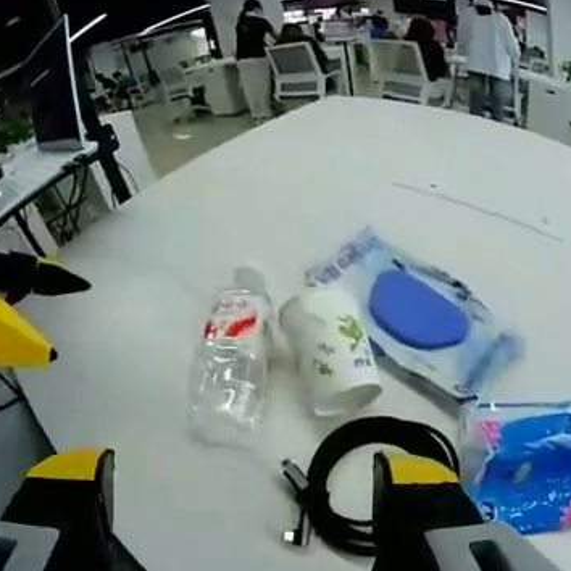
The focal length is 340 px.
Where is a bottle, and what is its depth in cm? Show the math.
Pixel: (229, 368)
Edge pixels: (197, 351), (266, 358)
Size in the image = sqrt((266 - 197)^2 + (358 - 351)^2) = 69 px
Real size ≈ 5.4 cm
Depth = focal length * real size / size in the image = 340 * 5.4 / 69 = 26.6 cm
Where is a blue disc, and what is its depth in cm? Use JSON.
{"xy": [408, 308], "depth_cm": 29.2}
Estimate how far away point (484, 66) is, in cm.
147.6
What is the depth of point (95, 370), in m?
0.339
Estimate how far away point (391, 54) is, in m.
1.873
